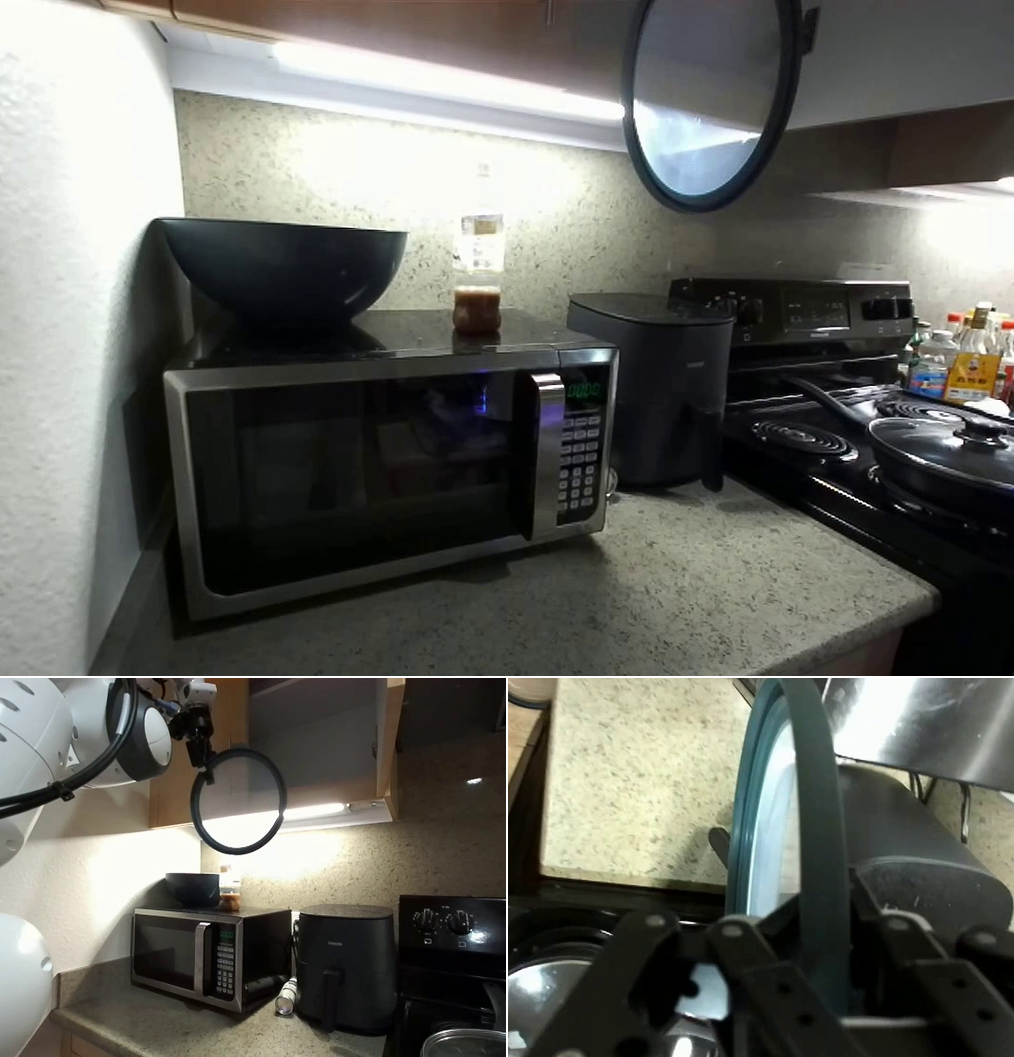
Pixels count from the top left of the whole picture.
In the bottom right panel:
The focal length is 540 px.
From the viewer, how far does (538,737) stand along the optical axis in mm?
1337

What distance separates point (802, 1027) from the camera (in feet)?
0.286

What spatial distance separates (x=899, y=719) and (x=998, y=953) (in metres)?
0.445

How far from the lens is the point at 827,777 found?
14.8 centimetres

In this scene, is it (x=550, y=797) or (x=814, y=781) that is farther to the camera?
(x=550, y=797)

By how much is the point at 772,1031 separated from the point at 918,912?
0.579m

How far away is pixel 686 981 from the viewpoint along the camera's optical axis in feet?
0.430

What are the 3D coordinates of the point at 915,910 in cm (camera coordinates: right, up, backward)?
(18.0, -5.0, -63.7)

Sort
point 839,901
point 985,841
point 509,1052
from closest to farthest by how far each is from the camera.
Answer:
1. point 839,901
2. point 985,841
3. point 509,1052

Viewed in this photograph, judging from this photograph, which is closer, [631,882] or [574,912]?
[574,912]

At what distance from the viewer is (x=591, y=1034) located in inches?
3.54

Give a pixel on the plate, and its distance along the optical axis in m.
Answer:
[821,841], 0.141 m

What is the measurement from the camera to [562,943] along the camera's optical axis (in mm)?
822

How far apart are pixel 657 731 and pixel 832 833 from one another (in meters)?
0.664

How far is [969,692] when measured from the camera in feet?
1.735

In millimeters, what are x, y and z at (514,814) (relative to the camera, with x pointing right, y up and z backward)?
(-459, 98, -974)

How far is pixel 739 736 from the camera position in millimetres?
789

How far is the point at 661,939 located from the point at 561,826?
0.736m
